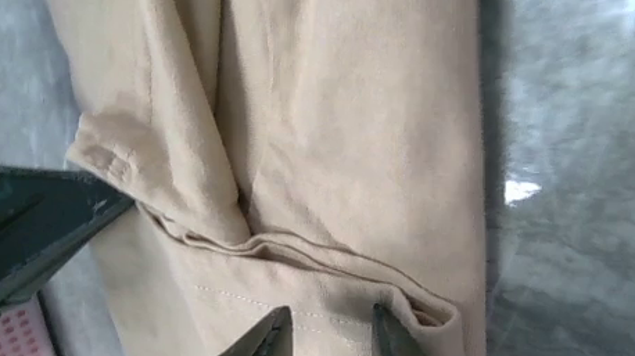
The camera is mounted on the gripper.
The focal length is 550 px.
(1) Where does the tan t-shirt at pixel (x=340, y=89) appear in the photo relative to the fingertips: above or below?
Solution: Above
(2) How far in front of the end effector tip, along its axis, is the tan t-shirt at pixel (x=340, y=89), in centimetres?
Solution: 2.4 centimetres
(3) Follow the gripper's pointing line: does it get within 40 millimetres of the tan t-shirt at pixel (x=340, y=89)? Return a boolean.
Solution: False
